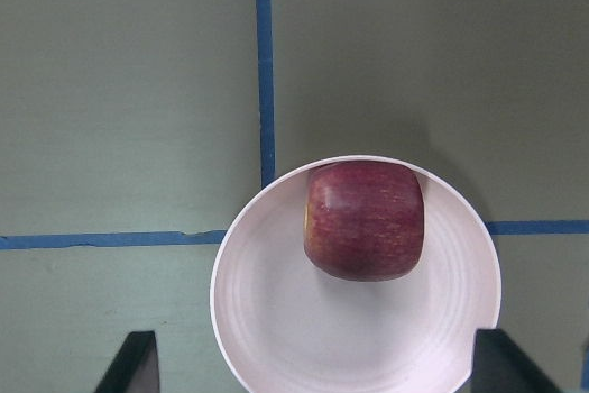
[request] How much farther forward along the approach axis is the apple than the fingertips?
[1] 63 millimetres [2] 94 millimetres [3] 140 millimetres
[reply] [3] 140 millimetres
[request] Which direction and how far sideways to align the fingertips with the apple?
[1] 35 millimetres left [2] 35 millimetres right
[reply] [2] 35 millimetres right
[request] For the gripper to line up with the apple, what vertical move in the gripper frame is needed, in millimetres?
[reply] 18 millimetres up.
